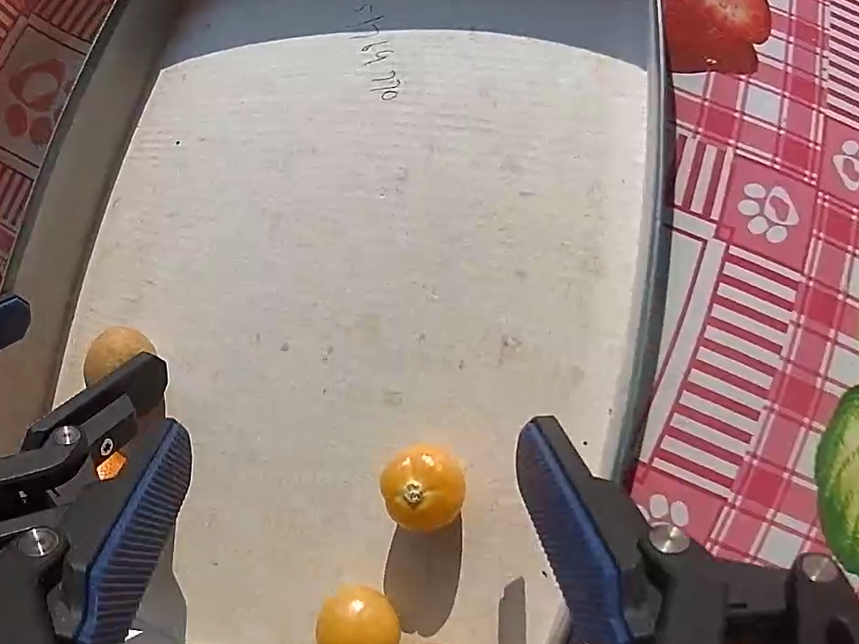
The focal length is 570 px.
Up or down: where is the yellow fruit seen at [355, 623] in the image relative to the small orange fruit seen at [423, 487]?
down
Considering only width, is the small orange fruit seen at [423, 487] narrow enough to pass between fingers opened to 50 millimeters? (Y/N)
Y
